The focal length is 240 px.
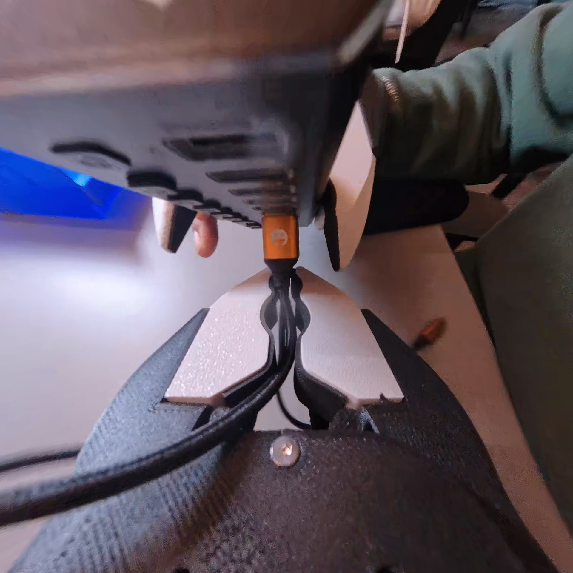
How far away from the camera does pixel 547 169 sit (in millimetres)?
800

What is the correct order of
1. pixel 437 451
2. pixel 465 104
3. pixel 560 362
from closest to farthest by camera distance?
pixel 437 451, pixel 560 362, pixel 465 104

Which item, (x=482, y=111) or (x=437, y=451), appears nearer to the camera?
(x=437, y=451)

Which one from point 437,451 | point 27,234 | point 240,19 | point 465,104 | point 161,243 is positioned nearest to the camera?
point 240,19

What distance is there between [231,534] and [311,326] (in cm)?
5.7

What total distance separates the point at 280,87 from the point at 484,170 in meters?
0.34

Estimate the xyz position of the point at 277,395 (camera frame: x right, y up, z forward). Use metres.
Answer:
(-0.007, -0.086, 0.190)

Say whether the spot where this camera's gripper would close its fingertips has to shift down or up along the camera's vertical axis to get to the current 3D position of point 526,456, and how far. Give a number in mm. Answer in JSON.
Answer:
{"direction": "down", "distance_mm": 130}

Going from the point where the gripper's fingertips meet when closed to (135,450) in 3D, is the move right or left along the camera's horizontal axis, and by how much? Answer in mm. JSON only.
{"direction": "left", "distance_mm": 33}

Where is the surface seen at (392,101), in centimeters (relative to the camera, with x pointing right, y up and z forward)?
(9.8, 16.9, 22.0)

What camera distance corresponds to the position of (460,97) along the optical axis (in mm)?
233

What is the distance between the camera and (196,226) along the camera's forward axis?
0.14m

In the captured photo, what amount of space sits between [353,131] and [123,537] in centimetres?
14.7

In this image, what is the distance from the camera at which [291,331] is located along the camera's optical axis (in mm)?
101

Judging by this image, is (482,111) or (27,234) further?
(27,234)

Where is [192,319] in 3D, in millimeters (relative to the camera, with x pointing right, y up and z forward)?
(-35, -12, 90)

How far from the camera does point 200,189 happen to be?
0.07 metres

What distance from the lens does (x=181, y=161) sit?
0.171 ft

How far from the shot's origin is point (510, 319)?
0.20 m

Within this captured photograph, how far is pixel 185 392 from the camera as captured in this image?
6.5 centimetres

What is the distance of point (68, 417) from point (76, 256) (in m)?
0.16

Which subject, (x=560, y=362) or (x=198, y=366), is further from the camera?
(x=560, y=362)

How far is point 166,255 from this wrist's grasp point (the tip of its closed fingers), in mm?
171

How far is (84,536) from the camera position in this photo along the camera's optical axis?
0.04 metres

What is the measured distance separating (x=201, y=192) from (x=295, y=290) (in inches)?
2.64

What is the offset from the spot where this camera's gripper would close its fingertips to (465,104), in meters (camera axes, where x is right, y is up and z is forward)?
(0.175, 0.169, 0.090)

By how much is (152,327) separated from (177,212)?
0.16 m
